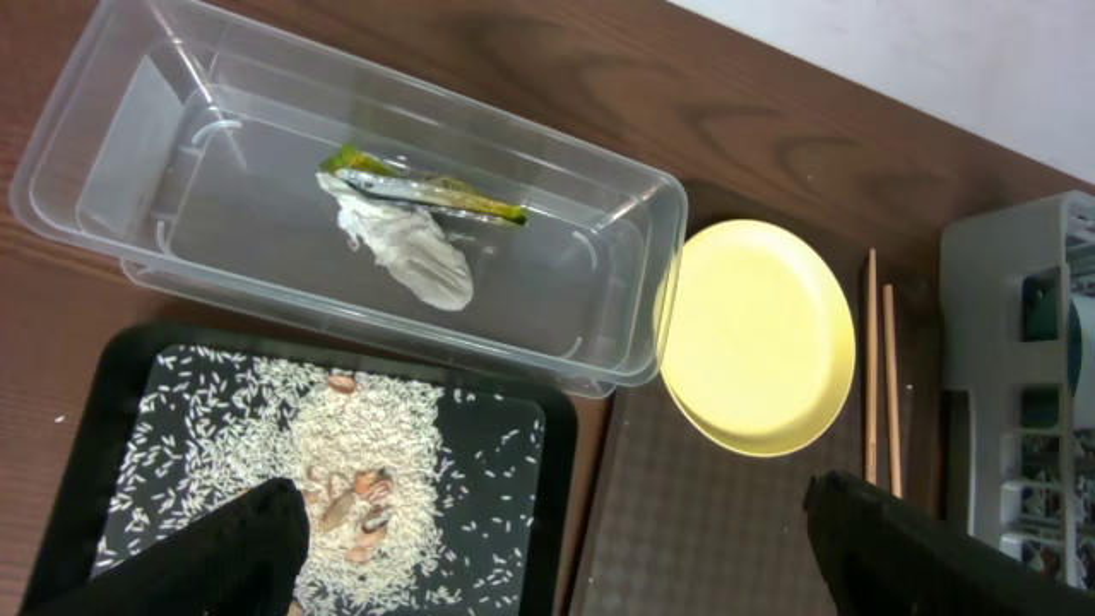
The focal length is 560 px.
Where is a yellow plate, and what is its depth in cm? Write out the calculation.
Location: (758, 365)
Endpoints: (741, 453), (783, 231)
Span in pixels = √((783 - 741)² + (453 - 231)²) = 226 px
Actual span ≈ 18.5 cm
Depth = focal length · actual span / span in pixels = 560 · 18.5 / 226 = 45.8 cm
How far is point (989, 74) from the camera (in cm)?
50.1
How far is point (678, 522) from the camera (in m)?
0.41
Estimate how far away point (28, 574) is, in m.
0.30
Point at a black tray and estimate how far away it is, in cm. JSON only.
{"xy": [77, 521], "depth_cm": 29.9}
